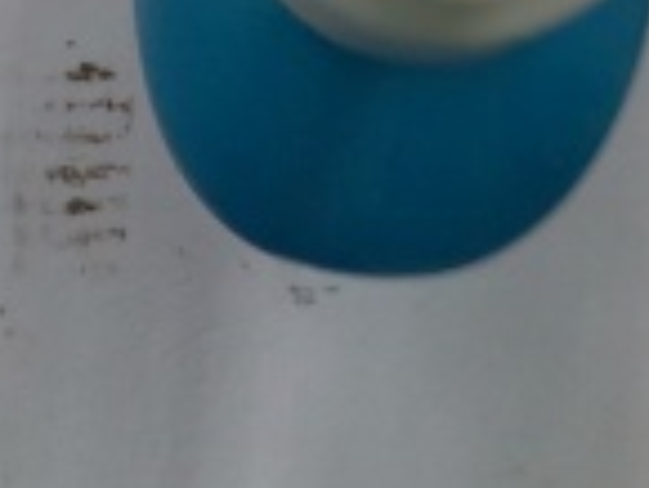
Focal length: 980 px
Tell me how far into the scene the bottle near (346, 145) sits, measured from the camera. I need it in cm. I'd say 9 cm.
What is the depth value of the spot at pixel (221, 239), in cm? Close to 33 cm.
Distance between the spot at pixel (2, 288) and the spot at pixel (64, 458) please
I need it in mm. The distance is about 62 mm.
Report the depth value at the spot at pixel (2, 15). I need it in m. Looks like 0.32 m.
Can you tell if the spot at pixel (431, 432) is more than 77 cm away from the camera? no
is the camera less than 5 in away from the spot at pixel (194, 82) yes
